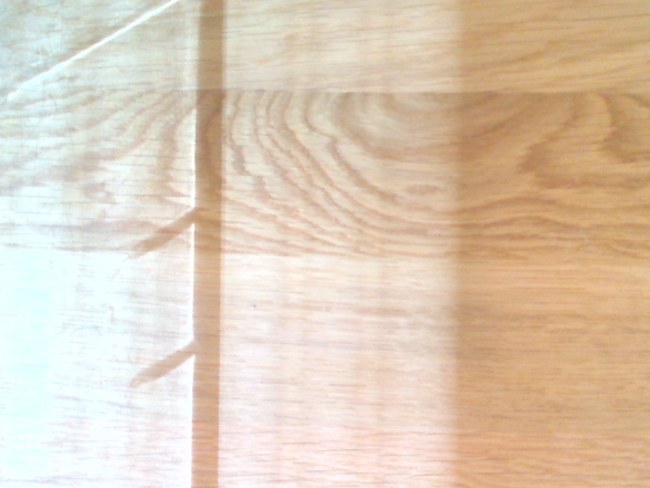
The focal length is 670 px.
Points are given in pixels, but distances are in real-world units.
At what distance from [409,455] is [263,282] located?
0.232ft

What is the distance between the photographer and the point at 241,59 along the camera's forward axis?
21.9 centimetres

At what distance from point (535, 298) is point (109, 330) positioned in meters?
0.137

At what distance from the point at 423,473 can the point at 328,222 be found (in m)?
0.083

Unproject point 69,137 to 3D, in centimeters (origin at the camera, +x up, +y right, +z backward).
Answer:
(3.5, -8.4, -22.4)

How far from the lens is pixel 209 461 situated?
0.216m

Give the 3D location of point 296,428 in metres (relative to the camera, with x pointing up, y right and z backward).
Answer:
(-0.059, -0.009, -0.214)

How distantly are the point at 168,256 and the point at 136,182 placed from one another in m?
0.027

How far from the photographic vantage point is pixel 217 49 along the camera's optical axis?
8.65 inches

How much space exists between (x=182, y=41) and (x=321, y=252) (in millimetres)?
83

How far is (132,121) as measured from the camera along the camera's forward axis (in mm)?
222

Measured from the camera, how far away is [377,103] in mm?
215

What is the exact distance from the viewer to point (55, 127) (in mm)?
224

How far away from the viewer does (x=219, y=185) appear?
0.719 ft

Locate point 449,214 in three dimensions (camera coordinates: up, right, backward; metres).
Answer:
(0.009, 0.039, -0.211)

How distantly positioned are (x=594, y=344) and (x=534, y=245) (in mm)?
35

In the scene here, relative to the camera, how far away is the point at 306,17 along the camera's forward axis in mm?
217

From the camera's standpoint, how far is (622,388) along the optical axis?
20.5cm
